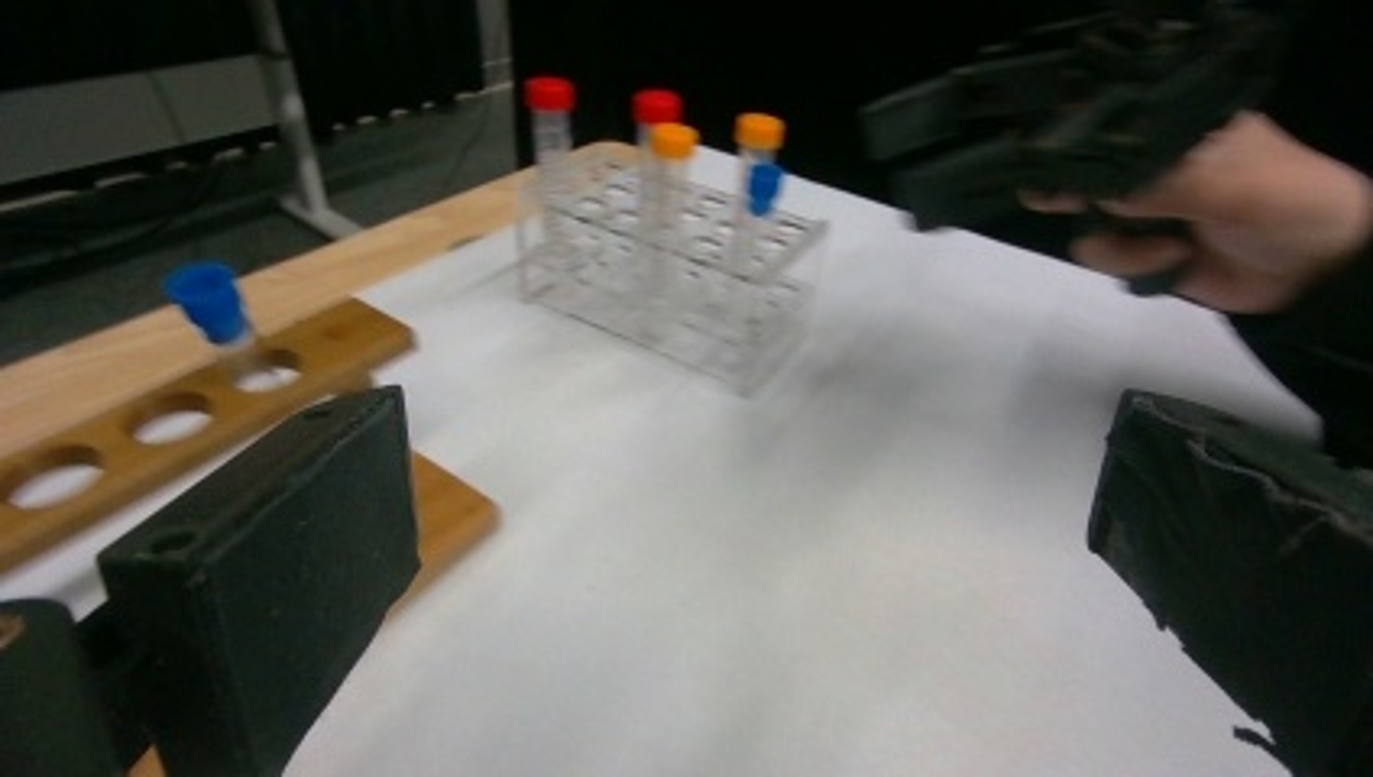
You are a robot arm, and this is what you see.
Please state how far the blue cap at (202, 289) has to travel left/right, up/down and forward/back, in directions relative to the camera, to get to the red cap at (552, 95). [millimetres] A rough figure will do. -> right by 69 mm, up by 118 mm, forward by 152 mm
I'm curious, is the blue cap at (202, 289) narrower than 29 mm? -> yes
